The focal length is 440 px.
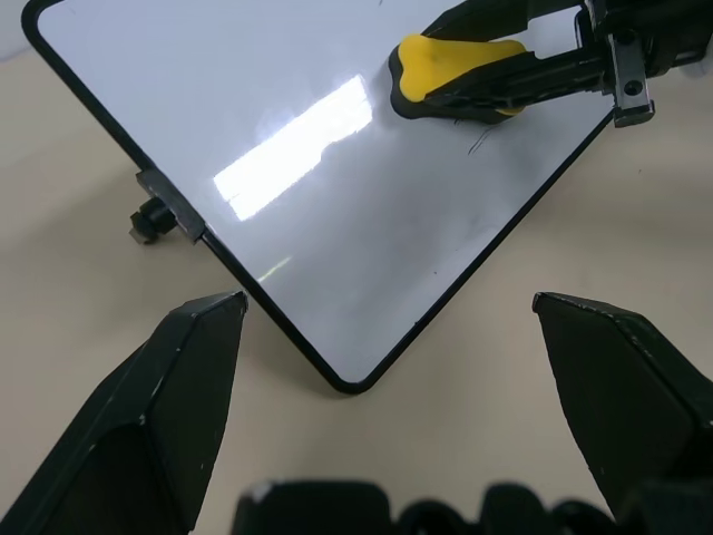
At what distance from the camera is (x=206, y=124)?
5.97 inches

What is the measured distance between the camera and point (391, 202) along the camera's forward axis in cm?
17.8

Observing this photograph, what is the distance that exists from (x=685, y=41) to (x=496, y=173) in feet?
0.29

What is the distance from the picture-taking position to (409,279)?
17.5 cm

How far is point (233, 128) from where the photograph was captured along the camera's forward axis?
0.16 m

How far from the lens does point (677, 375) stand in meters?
0.07

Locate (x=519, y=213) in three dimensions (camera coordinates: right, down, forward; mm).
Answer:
(78, -27, 211)

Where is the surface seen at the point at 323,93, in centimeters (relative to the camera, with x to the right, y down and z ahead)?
(-1.3, -7.1, 17.5)

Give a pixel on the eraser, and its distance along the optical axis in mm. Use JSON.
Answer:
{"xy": [451, 67], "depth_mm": 193}

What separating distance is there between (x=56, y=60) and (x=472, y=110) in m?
0.16

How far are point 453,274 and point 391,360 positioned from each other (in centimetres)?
4.6

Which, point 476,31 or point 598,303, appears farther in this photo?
point 476,31

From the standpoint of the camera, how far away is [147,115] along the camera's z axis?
143 mm

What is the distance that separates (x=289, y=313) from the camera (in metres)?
0.15

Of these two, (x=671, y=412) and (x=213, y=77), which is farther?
(x=213, y=77)

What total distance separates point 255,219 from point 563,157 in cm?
16.9

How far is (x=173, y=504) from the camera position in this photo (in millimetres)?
66

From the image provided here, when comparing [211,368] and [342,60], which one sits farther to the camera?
[342,60]
